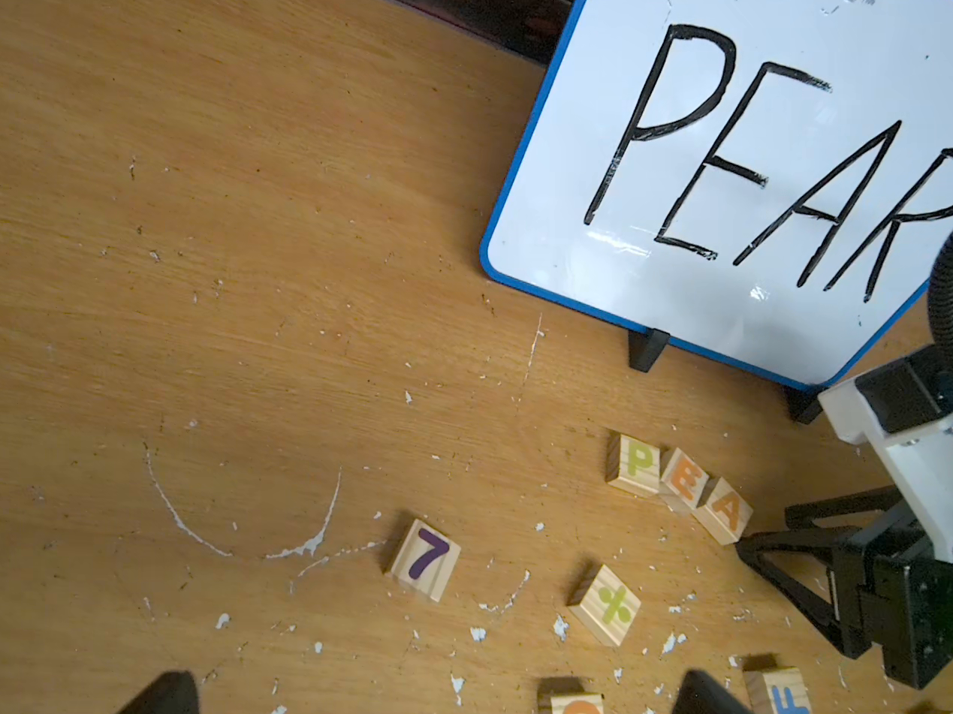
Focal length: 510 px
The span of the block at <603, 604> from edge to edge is 0.035 m.
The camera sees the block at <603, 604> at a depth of 0.284 m.
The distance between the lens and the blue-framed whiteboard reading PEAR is 0.288 m.
